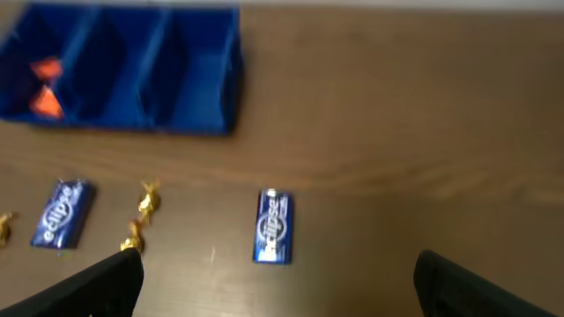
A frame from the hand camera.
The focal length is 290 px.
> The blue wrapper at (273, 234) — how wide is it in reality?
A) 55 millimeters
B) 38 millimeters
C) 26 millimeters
B
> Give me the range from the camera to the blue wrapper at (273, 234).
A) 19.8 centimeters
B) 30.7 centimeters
B
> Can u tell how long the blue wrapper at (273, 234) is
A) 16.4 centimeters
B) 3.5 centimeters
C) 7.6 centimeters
C
